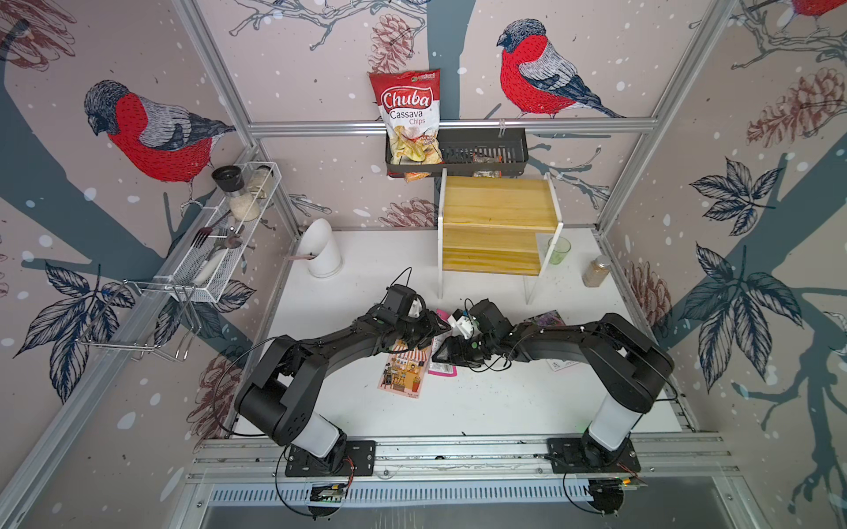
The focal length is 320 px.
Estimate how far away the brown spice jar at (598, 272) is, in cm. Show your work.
Edge pixels: (585, 285), (610, 259)
Actual size ≈ 11.8 cm
Size in the image = √((610 - 585)² + (285 - 259)²) = 36 px
Distance from the camera = focal length × actual size / size in the image = 320 × 11.8 / 36 = 104.9 cm
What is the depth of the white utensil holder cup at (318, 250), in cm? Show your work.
Edge pixels: (308, 222), (327, 277)
Actual size ≈ 19.1 cm
Size in the image = √((327 - 308)² + (277 - 222)²) = 58 px
Distance from the camera = focal length × actual size / size in the image = 320 × 19.1 / 58 = 105.4 cm
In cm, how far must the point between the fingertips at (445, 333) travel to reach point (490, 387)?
18.7
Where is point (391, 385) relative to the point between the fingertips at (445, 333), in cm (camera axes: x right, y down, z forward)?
-14.4, 13.7, -1.8
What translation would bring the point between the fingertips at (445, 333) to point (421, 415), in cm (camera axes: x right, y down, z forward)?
-6.4, 20.2, -4.8
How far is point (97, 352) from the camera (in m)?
0.54
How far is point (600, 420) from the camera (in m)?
0.60
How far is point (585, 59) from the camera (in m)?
0.85
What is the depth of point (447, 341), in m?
0.80
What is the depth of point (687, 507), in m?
0.69
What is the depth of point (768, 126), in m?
0.65
